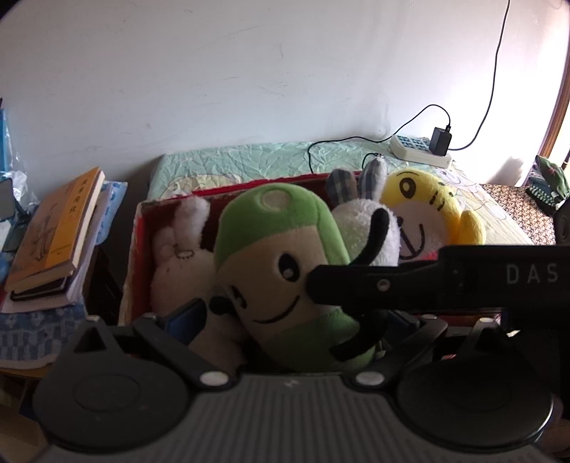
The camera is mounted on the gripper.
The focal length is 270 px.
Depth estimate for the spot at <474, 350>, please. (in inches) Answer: about 2.5 in
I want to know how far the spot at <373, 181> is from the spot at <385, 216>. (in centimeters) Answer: about 9.1 cm
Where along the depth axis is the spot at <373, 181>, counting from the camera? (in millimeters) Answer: about 210 mm
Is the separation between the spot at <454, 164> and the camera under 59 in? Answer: yes
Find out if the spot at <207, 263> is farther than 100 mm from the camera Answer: yes
